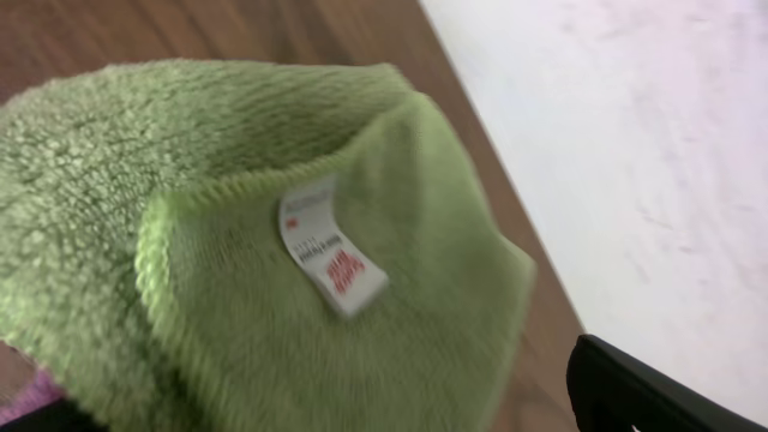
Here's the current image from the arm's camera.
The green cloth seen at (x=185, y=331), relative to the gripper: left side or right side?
left
